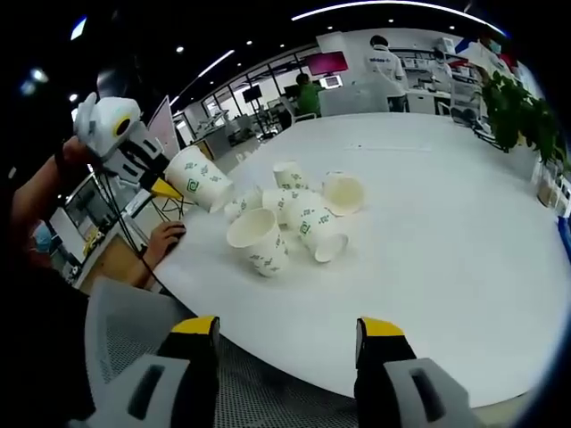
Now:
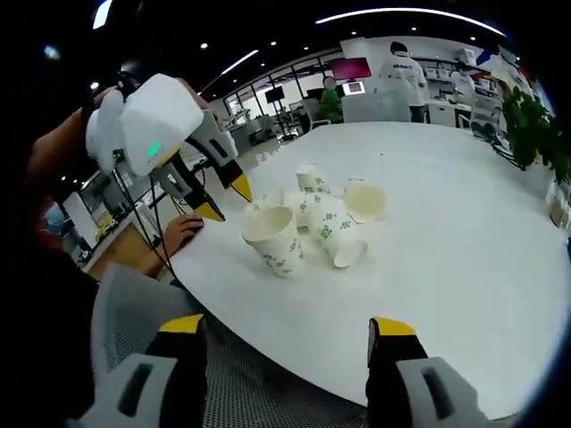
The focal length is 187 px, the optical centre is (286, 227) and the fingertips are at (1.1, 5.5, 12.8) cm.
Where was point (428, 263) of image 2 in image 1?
[412, 251]
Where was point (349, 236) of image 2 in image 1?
[329, 230]
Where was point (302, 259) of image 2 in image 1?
[287, 255]
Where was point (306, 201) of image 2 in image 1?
[284, 198]
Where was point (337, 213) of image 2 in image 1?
[315, 208]
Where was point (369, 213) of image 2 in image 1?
[349, 205]
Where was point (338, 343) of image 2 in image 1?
[325, 340]
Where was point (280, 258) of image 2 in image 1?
[267, 256]
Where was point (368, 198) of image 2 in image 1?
[347, 190]
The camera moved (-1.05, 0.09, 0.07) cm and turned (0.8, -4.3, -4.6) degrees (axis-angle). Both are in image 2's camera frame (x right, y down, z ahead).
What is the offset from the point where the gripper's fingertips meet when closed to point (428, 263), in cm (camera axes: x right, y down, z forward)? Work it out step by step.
In image 1: (412, 251)
Lens distortion: too large to triangulate
Depth by eye ≈ 20.6 cm
Right of the camera ≈ 20.2 cm
Down from the camera ≈ 5.1 cm
From the fingertips = (right, down, depth) - fingertips = (20.2, 5.1, 20.6) - (1.1, 5.5, 12.8) = (19.1, -0.4, 7.8) cm
Would the fingertips close on that exact spot? no
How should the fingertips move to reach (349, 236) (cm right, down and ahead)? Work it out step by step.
In image 1: (329, 230)
Lens distortion: small
With the camera's turn undone = (329, 230) rotated by (-0.8, 4.3, 4.6) degrees = (344, 237)
Shift in x = 344 - 349 = -5 px, too small to triangulate
Depth by eye ≈ 23.4 cm
Right of the camera ≈ 8.3 cm
Down from the camera ≈ 1.2 cm
From the fingertips = (right, down, depth) - fingertips = (8.3, 1.2, 23.4) - (1.1, 5.5, 12.8) = (7.2, -4.3, 10.6) cm
Would the fingertips close on that exact spot? no
